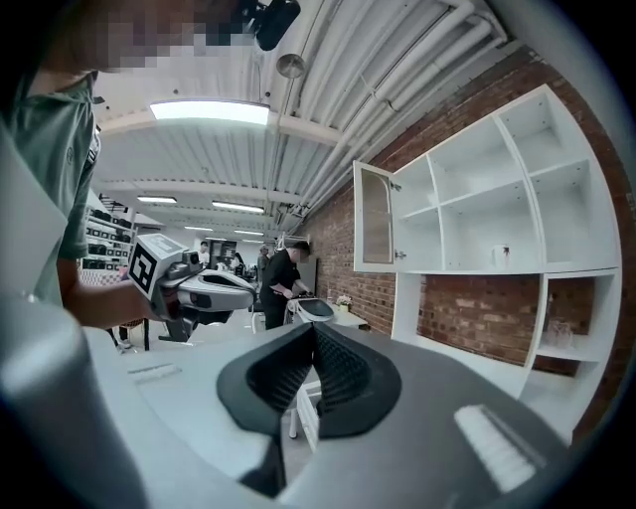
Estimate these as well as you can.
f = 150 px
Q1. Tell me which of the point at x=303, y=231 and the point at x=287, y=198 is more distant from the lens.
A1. point at x=303, y=231

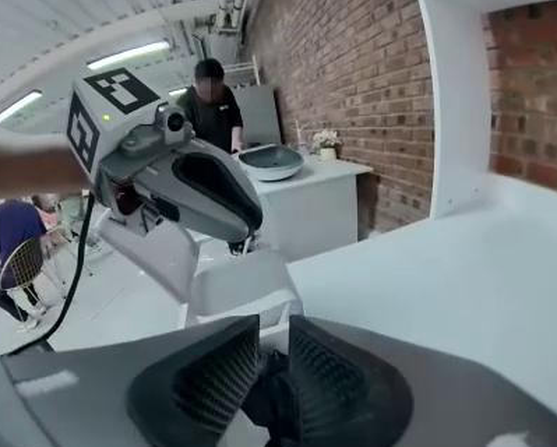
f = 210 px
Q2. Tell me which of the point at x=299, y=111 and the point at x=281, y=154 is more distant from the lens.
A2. point at x=299, y=111

